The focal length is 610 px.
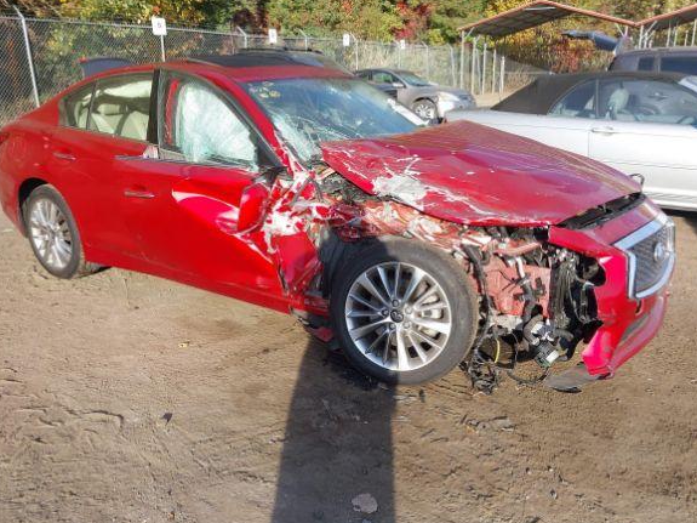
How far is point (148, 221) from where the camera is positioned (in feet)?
12.7

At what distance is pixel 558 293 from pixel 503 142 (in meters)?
1.26

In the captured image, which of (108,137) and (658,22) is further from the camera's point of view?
(658,22)

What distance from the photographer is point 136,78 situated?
13.5ft

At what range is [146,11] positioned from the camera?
1600cm

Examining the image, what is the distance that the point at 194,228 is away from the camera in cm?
367

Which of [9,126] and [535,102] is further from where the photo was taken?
[535,102]

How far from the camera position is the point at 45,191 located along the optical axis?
4599mm

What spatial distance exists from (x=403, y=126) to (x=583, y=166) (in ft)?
4.12

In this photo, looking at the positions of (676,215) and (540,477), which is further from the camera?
(676,215)

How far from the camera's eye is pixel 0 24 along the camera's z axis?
12104 millimetres

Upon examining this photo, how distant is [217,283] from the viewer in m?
3.74

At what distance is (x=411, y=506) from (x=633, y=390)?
5.20 feet

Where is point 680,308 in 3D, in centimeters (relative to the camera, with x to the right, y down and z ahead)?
(237, 34, 439)

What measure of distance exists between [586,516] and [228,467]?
1.49 meters

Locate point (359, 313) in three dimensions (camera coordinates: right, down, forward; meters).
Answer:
(0.06, 0.28, 3.25)

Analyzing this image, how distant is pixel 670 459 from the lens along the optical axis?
2.77m

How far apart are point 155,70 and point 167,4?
14779mm

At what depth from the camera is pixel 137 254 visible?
4.09 meters

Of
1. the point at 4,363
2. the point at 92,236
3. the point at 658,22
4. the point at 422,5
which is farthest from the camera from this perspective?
the point at 422,5

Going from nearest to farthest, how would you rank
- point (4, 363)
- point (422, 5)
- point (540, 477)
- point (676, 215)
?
point (540, 477) → point (4, 363) → point (676, 215) → point (422, 5)

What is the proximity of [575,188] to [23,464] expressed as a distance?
2.93 metres

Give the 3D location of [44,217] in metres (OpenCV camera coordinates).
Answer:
(-2.34, -0.34, 4.68)
